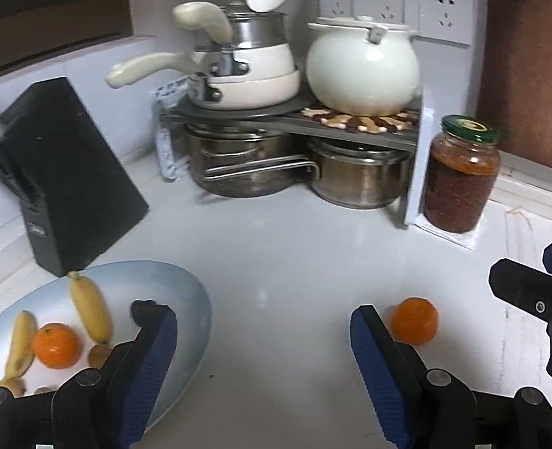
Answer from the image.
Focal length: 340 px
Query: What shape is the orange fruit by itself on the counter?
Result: Round
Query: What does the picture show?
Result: A robot gripper is over a white kitchen counter with an orange fruit, a pale blue dish of fruit, a jar, a black block and a rack of pots.
Query: Quick check: how far is the pale blue oval plate located at (168, 291) from the green lid located at (470, 129), in millimetres? Return JSON.
Result: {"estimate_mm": 404}
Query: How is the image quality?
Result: The image is bright but a little soft and grainy.
Query: The spot located at (362, 69) from the spot at (343, 398), distance, in millimetres? Return JSON.
Result: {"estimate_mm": 361}
Query: What's the camera's distance to the black knife block located at (68, 174), in millimetres? Return JSON.
Result: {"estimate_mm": 334}
Query: Pick the farther one: the spot at (343, 398) or the pale blue oval plate located at (168, 291). Return JSON.
Result: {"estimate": "pale blue oval plate located at (168, 291)"}
